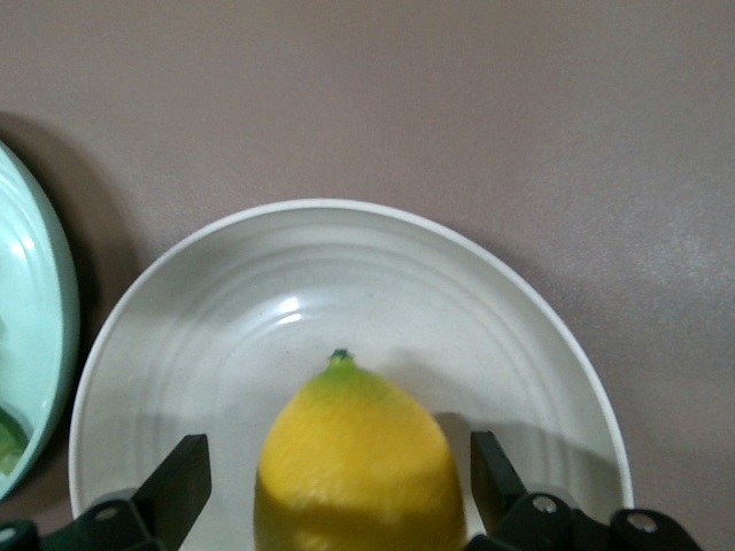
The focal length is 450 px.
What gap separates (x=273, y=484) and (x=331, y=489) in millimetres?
18

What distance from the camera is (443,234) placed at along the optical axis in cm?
14.0

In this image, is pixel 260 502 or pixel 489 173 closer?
pixel 260 502

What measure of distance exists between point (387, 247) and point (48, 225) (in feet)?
0.462

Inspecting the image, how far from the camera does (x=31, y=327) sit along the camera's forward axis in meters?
0.203

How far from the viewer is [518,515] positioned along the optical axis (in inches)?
3.95

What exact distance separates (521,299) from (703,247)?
6.5cm

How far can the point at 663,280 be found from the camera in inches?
5.82

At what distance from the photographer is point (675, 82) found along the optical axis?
146 mm

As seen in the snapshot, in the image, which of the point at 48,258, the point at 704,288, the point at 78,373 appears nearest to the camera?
the point at 704,288

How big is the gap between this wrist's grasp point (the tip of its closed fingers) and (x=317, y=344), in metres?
0.036

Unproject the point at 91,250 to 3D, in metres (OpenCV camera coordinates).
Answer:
(-0.124, -0.012, 0.196)

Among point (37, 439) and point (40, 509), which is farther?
point (40, 509)

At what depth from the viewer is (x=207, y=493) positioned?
5.77 inches

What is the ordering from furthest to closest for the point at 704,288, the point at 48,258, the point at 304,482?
the point at 48,258 > the point at 704,288 > the point at 304,482

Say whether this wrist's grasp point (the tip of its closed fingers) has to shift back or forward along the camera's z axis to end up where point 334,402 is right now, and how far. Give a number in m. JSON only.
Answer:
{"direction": "back", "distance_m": 0.033}

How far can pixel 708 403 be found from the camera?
146 millimetres

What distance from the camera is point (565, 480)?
0.143 meters

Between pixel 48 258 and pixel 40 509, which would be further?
pixel 40 509

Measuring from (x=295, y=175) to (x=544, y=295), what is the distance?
0.339ft

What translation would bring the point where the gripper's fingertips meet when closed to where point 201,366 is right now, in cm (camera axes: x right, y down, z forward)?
(-5.7, -2.4, 1.4)

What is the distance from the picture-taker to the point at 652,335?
14.9cm

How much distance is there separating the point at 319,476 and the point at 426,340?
6.0 cm

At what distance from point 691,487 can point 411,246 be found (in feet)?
0.405

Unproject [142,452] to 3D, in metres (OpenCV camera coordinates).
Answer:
(-0.094, 0.072, 0.182)

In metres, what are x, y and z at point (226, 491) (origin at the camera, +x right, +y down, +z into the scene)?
(-0.057, 0.085, 0.176)

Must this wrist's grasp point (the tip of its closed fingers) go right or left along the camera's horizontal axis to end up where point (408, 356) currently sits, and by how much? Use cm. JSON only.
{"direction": "right", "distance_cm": 2.4}
